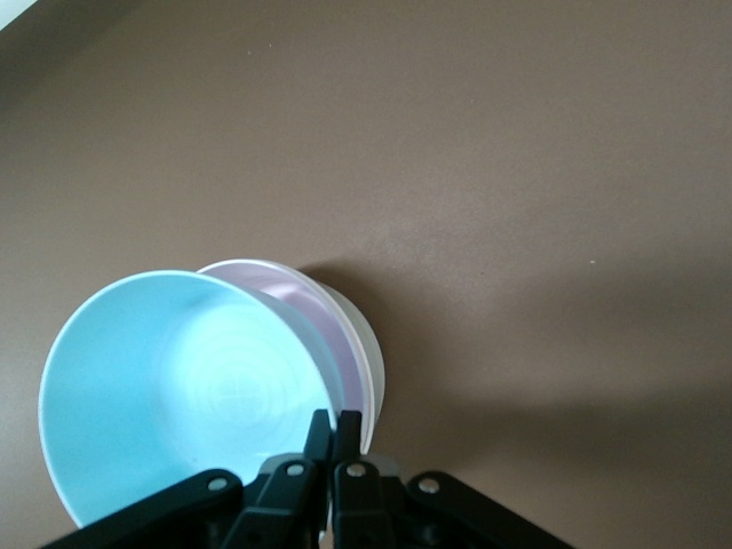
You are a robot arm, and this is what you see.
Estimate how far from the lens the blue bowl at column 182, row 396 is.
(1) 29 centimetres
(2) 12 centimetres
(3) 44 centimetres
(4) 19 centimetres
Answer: 4
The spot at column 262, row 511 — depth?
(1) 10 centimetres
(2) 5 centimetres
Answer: 1
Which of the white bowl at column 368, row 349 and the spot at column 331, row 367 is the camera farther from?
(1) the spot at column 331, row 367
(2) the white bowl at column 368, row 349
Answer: 2
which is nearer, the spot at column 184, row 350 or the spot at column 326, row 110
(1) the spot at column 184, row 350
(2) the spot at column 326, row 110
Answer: 1
